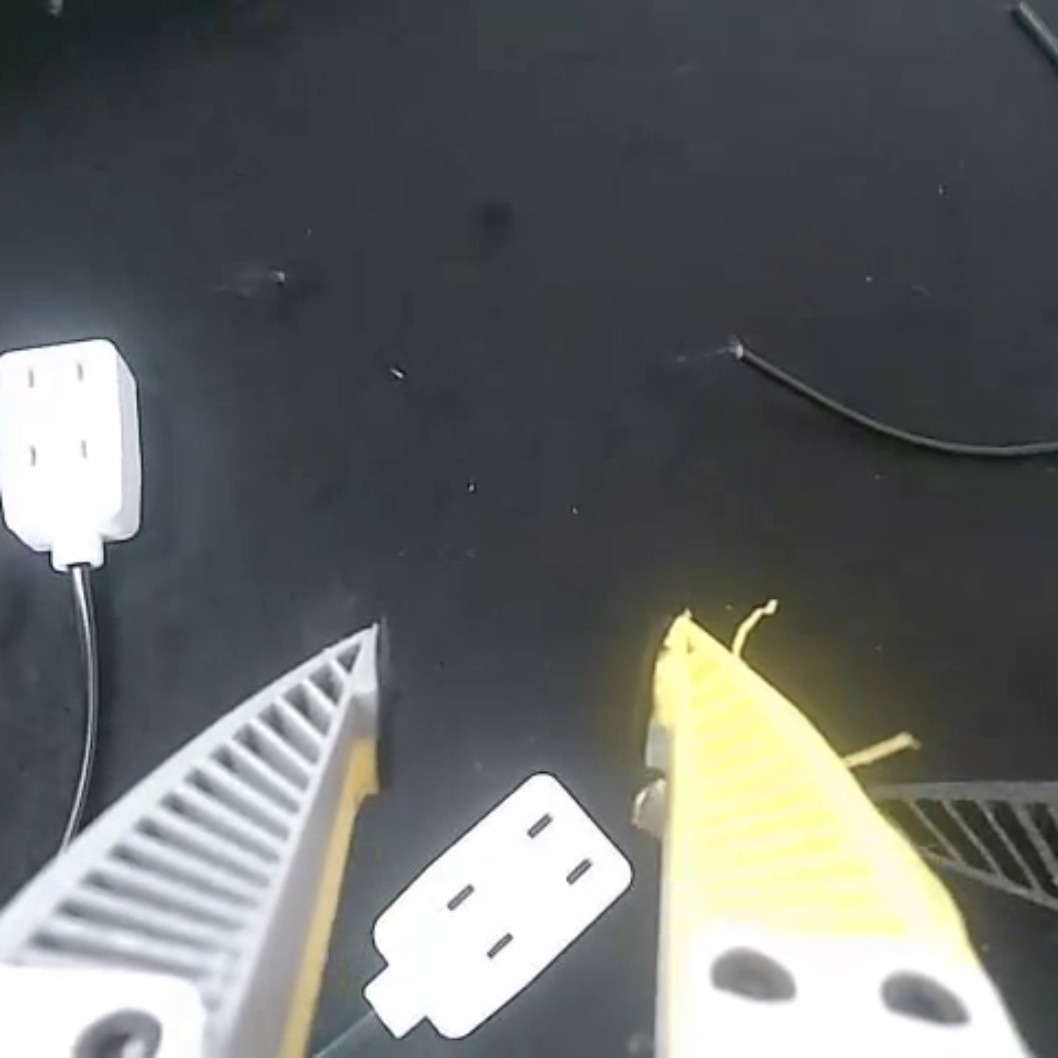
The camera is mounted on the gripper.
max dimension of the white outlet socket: 0.061 meters
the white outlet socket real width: 0.032 meters
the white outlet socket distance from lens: 0.219 meters
